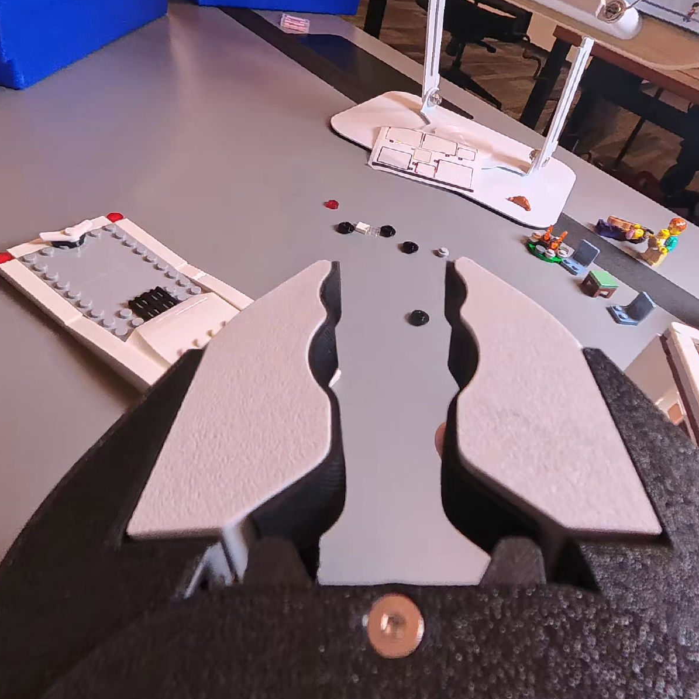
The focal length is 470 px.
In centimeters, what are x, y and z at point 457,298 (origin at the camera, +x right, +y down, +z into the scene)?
(2.7, -1.3, 11.1)

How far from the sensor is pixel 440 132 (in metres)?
0.44

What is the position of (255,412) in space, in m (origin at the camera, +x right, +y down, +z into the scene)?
(-0.015, 0.010, 0.083)

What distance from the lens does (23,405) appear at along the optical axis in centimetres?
20.0

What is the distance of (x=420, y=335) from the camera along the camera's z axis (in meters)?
0.27

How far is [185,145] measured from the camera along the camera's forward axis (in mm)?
345

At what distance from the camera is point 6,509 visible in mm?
176

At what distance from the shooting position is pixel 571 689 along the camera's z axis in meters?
0.05

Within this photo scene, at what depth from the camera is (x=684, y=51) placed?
25.0 centimetres

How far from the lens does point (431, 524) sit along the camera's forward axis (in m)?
0.20

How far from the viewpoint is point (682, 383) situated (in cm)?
18.7

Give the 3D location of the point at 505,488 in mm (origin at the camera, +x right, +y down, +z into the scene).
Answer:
(23, 19, 68)
